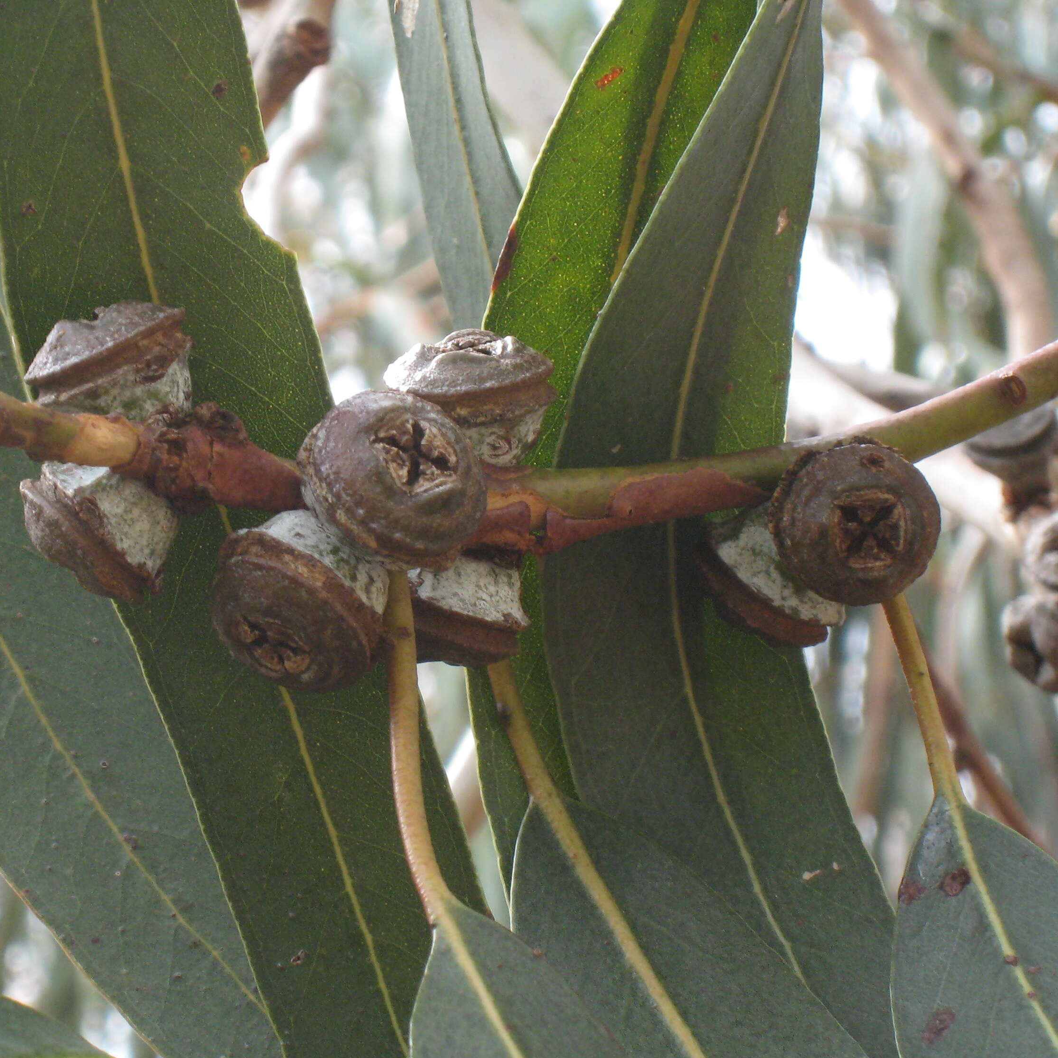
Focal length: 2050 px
range to the cluster of gum nuts at (431, 506) (meters)	0.160
sensor-to-ribbed gum nut at (394, 479) distance (meters)	0.160
pixel (1042, 933) depth from viewpoint (meters)	0.178
pixel (932, 428) distance from lens (meters)	0.181
pixel (448, 154) distance from lens (meters)	0.229
point-to-point distance the cluster of gum nuts at (431, 506)–the ribbed gum nut at (394, 479) (meters)	0.004
